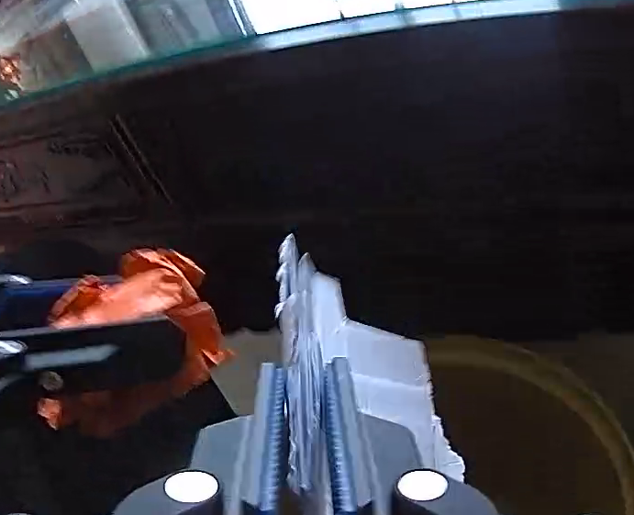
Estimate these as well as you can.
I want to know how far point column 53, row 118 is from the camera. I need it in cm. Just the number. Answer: 34.7
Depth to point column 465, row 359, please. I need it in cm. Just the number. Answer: 39.8
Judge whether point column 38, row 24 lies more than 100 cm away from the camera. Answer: no
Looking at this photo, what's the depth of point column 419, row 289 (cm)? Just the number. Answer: 39.1
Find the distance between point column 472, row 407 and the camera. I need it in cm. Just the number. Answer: 42.9
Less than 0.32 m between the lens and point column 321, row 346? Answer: yes
